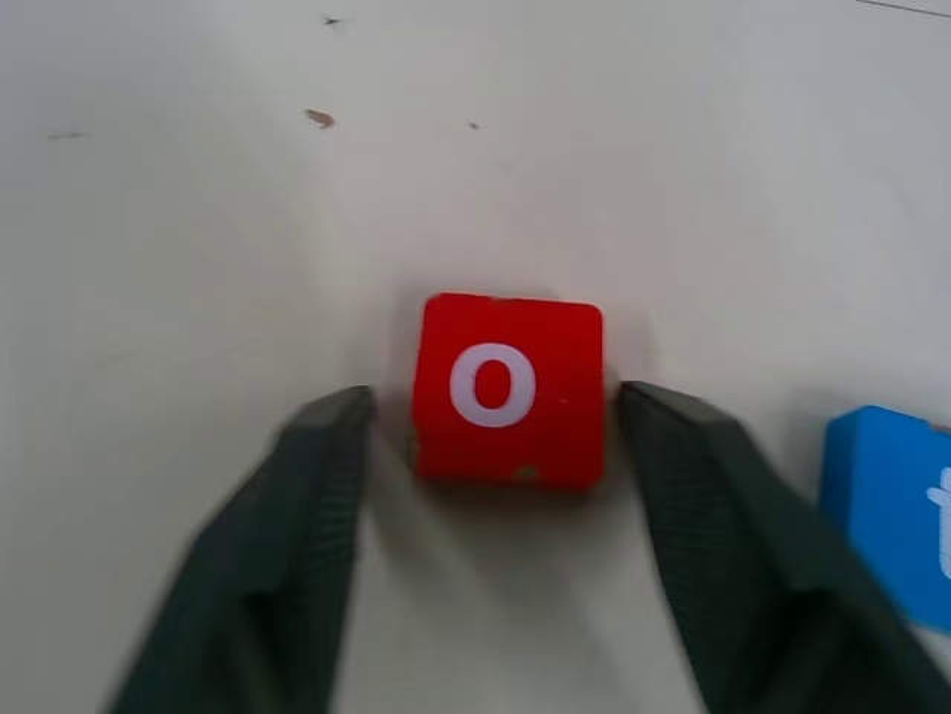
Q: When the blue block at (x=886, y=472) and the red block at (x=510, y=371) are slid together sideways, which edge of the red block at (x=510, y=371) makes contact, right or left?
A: Right
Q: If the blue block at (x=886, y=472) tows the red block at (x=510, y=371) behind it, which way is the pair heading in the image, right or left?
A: Right
